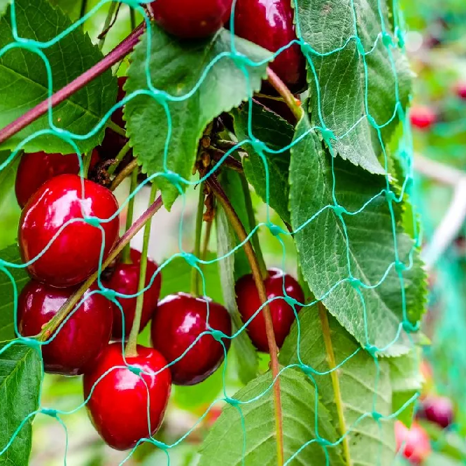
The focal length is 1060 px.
the dark red cherry at x=73, y=235 est. width: 0.024 metres
the dark red cherry at x=73, y=235 vs the green leaf at x=352, y=245 nearer: the dark red cherry
the thin twig at x=263, y=299 length estimate: 0.071 metres
depth at the thin twig at x=263, y=299: 0.255 metres
